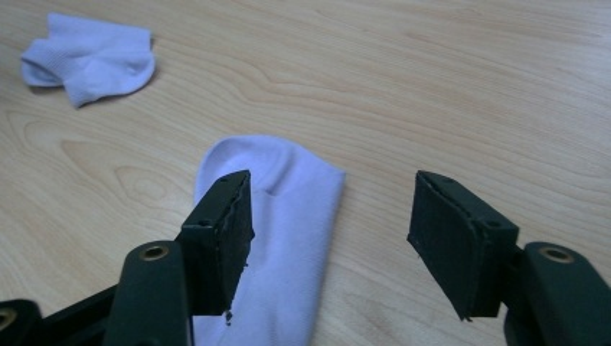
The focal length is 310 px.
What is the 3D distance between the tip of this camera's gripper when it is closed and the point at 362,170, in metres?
0.083

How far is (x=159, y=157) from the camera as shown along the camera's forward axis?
0.208m

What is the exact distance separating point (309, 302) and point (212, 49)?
23.2 centimetres

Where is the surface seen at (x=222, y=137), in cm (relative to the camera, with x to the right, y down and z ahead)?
(-5.6, -2.4, 21.4)

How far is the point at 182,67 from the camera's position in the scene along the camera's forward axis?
0.265 m

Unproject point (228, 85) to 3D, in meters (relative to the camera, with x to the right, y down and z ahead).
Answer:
(-0.060, -0.068, 0.247)

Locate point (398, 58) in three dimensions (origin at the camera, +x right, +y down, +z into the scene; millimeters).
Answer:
(75, -92, 252)

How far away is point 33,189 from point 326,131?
0.193 meters

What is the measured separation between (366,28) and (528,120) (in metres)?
0.152

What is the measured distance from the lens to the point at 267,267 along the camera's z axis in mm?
153

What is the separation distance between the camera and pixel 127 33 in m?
0.278

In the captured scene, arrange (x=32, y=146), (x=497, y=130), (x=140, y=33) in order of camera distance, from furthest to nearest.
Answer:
(x=140, y=33), (x=32, y=146), (x=497, y=130)

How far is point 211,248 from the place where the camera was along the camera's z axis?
69 mm

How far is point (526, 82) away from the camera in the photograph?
226 mm

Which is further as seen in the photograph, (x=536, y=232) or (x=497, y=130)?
(x=497, y=130)

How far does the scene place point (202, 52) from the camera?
275 millimetres

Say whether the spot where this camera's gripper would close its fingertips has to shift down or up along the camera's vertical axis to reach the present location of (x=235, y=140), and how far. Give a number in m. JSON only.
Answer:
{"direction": "up", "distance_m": 0.027}

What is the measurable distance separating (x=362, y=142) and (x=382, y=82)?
61 mm

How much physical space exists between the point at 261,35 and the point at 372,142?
0.516ft

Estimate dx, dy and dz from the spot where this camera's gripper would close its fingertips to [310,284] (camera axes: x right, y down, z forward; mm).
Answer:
(-6, 45, 30)

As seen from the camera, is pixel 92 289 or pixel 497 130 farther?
pixel 497 130

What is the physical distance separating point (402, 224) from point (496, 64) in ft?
0.535

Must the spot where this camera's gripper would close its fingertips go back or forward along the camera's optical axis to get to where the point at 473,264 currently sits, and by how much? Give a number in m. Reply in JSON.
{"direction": "back", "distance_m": 0.042}

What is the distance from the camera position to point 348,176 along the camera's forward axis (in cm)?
18.9

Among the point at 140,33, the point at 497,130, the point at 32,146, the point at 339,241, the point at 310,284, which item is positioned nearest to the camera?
the point at 310,284

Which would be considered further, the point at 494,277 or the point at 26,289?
the point at 26,289

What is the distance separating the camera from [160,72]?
26.3 cm
